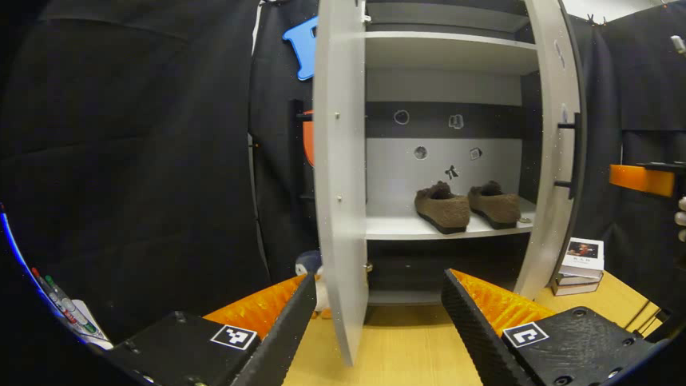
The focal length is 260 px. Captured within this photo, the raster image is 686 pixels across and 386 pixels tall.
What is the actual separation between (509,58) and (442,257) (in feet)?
2.14

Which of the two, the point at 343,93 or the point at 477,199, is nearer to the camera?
the point at 343,93

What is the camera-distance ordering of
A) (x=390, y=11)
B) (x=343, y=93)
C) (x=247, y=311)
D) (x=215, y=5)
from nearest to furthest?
(x=247, y=311)
(x=343, y=93)
(x=390, y=11)
(x=215, y=5)

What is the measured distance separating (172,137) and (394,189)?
75.7 centimetres

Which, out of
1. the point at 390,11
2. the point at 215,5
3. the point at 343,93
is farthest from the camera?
the point at 215,5

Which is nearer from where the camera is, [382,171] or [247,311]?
[247,311]

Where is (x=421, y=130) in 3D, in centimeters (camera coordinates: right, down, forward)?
(23.3, -21.1, 71.7)

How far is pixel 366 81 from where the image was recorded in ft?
2.30

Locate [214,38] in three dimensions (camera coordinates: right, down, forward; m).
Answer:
(-0.522, -0.630, 0.712)

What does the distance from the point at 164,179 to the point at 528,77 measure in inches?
47.32

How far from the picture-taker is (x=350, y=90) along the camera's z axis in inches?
13.11

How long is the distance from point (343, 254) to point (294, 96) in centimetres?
92.9

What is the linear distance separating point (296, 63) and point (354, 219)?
93.2cm

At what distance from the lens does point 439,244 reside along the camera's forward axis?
0.73m

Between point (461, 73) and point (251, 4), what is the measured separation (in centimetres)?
98.1

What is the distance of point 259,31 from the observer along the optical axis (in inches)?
36.33

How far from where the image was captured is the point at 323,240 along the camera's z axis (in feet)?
0.88

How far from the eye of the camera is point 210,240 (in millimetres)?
898

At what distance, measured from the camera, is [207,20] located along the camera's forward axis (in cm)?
63.9

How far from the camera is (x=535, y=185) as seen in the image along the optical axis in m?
0.59

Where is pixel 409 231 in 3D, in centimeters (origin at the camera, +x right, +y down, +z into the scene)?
(13.9, 9.6, 52.8)

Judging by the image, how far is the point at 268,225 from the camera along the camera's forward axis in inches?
47.86

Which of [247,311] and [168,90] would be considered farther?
[168,90]
